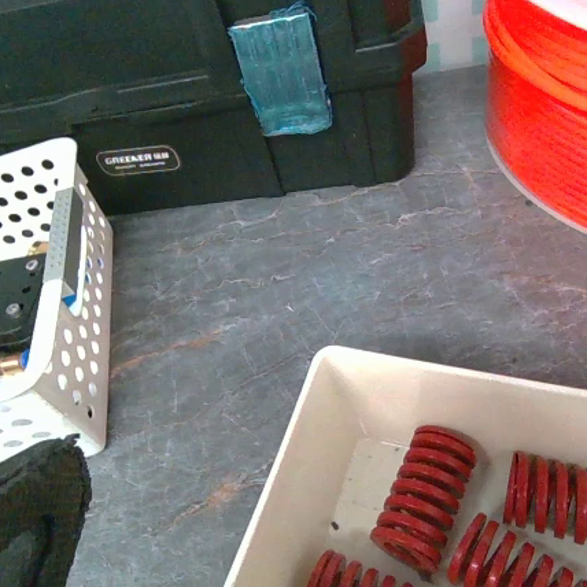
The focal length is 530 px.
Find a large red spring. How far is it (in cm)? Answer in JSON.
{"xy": [413, 525], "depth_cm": 20.6}
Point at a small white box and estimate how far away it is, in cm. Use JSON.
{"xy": [361, 403], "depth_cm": 24.0}
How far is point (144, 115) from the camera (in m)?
0.34
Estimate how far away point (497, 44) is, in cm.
31.9
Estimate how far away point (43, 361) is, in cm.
23.5
